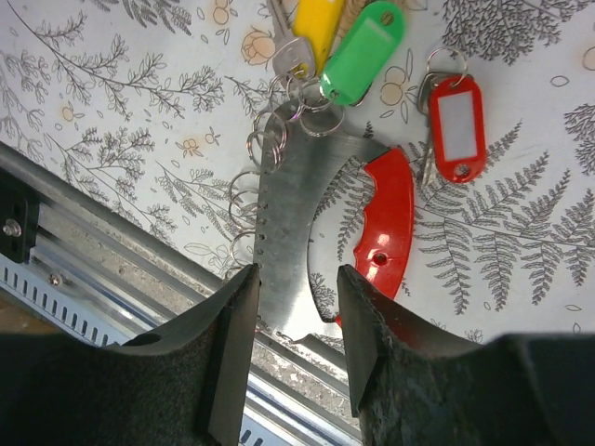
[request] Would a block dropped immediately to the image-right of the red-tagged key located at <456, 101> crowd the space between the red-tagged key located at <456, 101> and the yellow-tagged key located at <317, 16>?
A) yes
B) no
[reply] B)
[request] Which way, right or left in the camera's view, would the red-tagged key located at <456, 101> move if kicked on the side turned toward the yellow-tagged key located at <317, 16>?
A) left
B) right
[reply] B)
